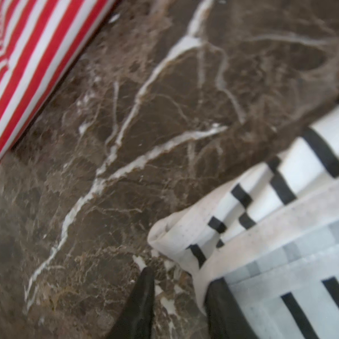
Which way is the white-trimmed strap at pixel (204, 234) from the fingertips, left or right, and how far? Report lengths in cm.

The off-center distance of the white-trimmed strap at pixel (204, 234) from the gripper centerline is 1.3 cm right.

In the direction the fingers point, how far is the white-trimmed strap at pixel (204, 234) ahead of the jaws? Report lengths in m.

Along the gripper's pointing direction, the white-trimmed strap at pixel (204, 234) lies ahead of the fingertips by 0.007 m.

